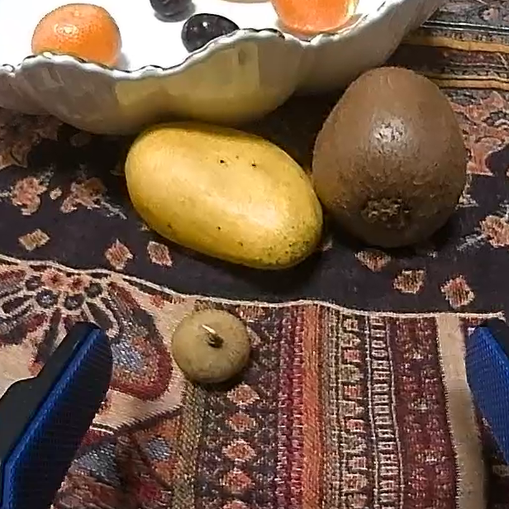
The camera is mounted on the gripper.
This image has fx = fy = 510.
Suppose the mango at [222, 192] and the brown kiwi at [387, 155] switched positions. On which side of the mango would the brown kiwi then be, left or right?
left

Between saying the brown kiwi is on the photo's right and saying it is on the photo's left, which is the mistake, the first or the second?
the second

